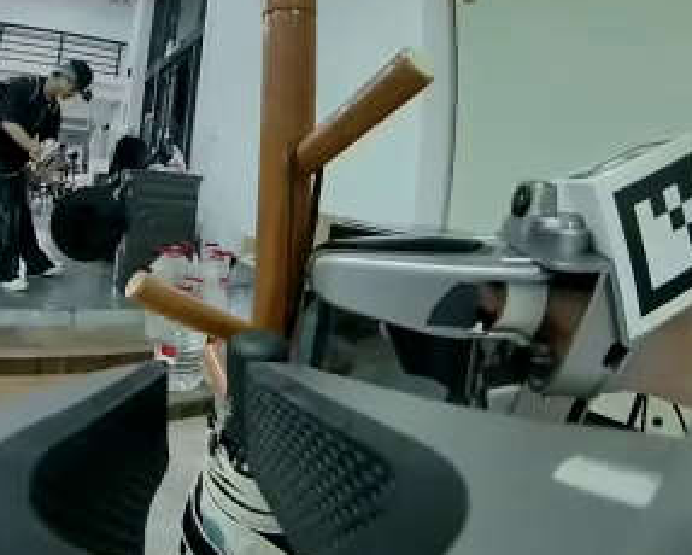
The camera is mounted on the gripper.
Operator: How far back from the lens is the spot at 232,133?
Robot: 242.0 centimeters
Operator: how far away is the spot at 430,416 from the camera in this shot
Robot: 8.3 centimeters
Operator: Length of the straight line joining the spot at 295,8 and the spot at 292,117?
Robot: 6.2 centimeters
Operator: What is the depth value of the spot at 384,416?
Robot: 8.3 centimeters
Operator: What is the true 3D distance from the spot at 430,416 to the spot at 384,416?
Robot: 1.0 centimeters
Operator: What is the distance between the camera and the spot at 292,117?
Robot: 18.5 centimeters
Operator: How far apart, point to point, are the spot at 437,3 and the spot at 232,133?
Robot: 165.6 centimeters
